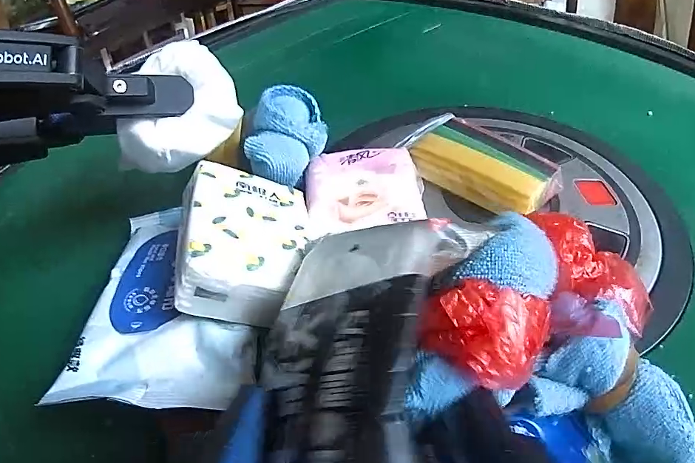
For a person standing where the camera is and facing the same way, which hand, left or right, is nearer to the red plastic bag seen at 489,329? right
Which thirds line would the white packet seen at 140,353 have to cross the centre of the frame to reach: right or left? right
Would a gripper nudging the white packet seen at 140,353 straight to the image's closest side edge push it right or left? left
